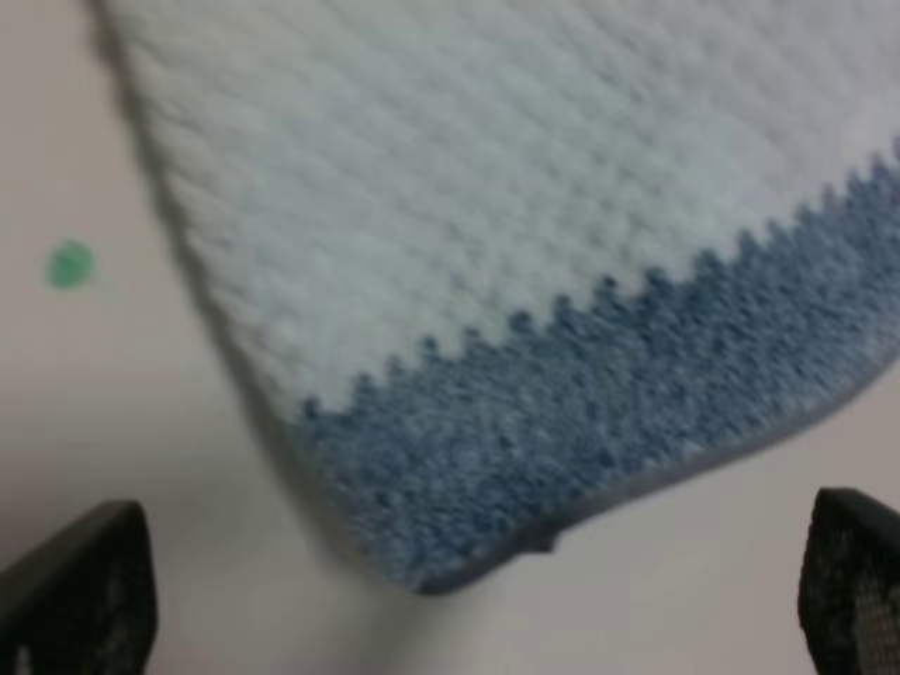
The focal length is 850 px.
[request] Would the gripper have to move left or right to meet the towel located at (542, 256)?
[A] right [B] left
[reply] [A]
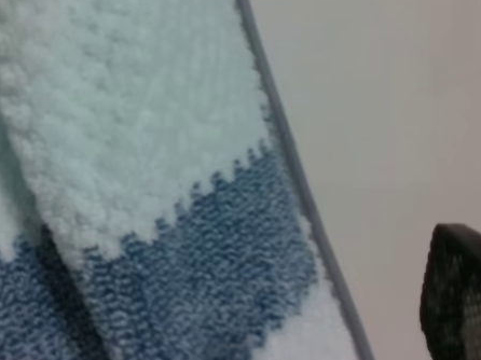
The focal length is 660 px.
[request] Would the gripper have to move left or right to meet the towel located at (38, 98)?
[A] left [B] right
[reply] [A]
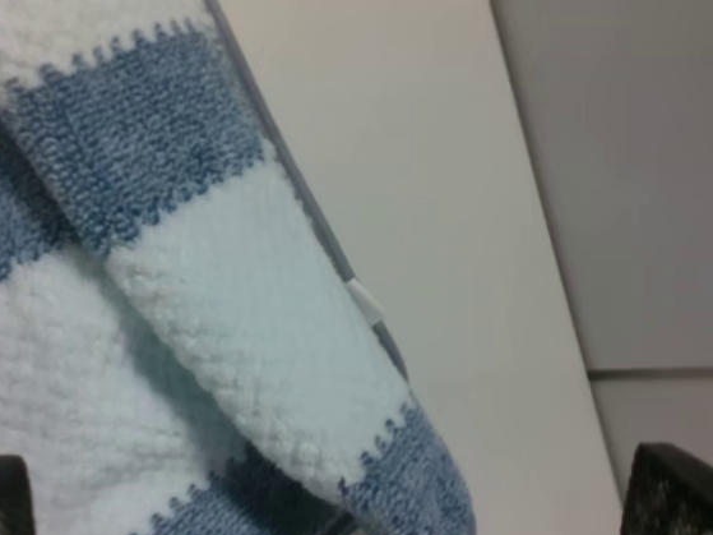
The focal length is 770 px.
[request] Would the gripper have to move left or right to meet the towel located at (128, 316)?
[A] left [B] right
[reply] [A]
